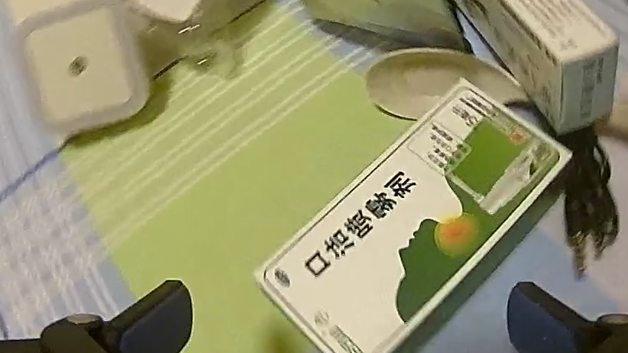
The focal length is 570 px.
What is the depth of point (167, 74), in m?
0.295
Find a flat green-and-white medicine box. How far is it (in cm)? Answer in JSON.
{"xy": [415, 230], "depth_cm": 19.6}
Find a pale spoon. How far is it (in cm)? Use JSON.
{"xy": [423, 81], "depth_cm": 25.2}
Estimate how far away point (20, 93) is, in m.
0.308
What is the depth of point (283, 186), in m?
0.251
